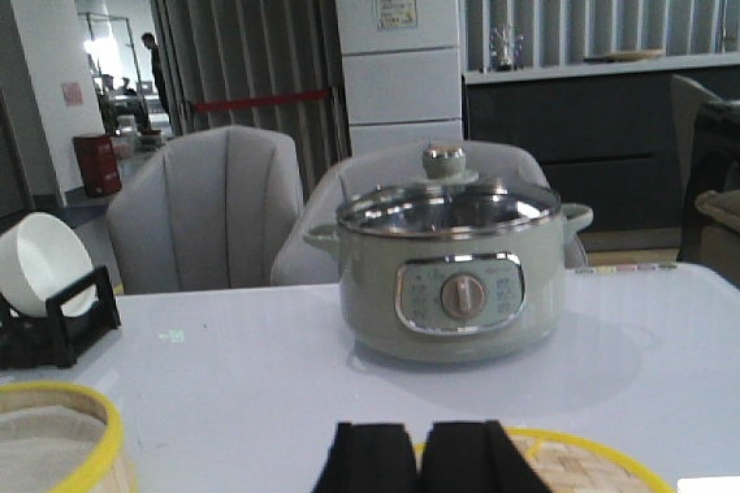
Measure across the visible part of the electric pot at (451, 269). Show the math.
Physical size ≈ 18.8 cm
Edge pixels: (445, 186), (460, 361)
Size in pixels = sqrt((460 - 445)^2 + (361 - 186)^2) = 176 px
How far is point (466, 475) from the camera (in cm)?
9.9
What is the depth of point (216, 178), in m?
1.621
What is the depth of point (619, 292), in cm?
82.6
